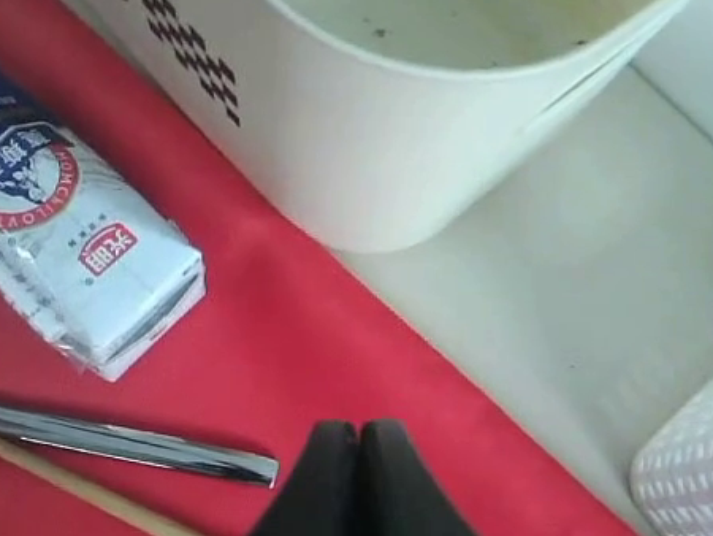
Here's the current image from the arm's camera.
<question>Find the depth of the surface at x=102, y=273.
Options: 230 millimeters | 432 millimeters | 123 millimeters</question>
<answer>230 millimeters</answer>
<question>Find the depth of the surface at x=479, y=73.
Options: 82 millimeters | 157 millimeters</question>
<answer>157 millimeters</answer>
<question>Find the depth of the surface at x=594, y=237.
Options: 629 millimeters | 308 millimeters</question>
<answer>308 millimeters</answer>
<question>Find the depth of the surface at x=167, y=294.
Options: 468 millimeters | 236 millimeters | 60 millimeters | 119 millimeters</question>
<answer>236 millimeters</answer>
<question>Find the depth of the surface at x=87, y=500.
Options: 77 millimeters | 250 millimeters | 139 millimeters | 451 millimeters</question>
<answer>250 millimeters</answer>
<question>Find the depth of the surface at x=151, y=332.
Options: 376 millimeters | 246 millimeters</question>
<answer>246 millimeters</answer>
